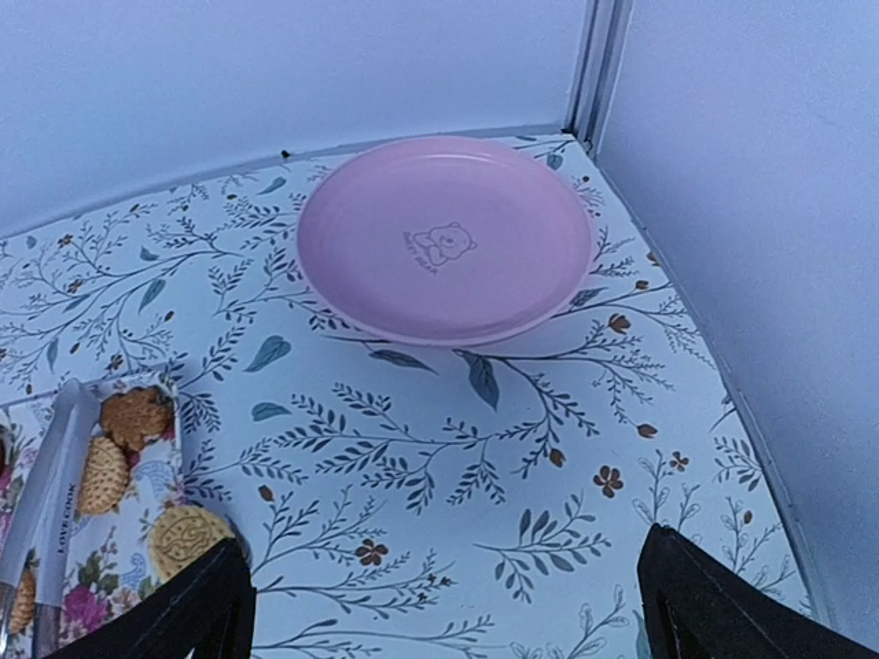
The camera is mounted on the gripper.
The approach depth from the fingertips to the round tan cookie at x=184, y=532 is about 6.4 centimeters.
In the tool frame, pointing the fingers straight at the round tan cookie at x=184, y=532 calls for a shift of 12.2 centimeters to the left and 7.9 centimeters down.
